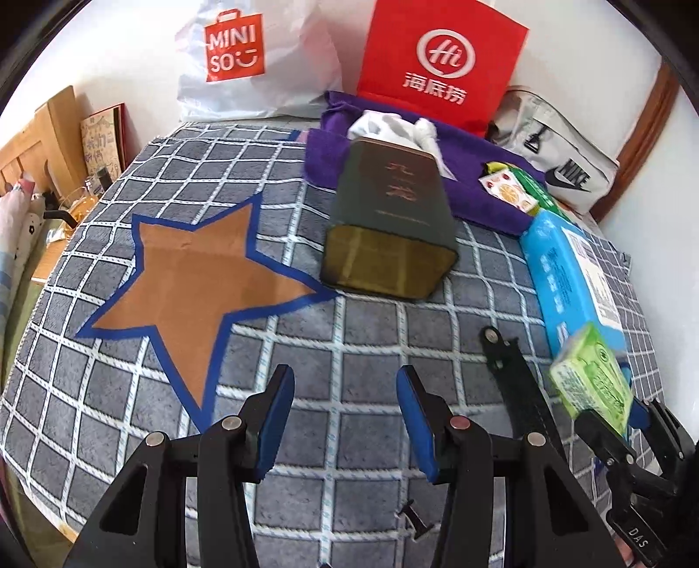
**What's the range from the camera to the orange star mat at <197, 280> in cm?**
16.9 centimetres.

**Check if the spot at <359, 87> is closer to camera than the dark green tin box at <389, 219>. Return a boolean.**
False

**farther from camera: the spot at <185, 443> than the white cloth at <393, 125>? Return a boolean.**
False

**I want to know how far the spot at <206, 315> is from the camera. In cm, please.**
15.8 centimetres.

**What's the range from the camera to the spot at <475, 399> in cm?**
16.1 centimetres.

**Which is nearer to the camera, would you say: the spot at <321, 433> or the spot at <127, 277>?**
The spot at <321, 433>.

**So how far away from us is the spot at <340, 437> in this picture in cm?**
13.6 centimetres.

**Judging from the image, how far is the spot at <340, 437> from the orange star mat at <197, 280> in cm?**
14.0 centimetres.

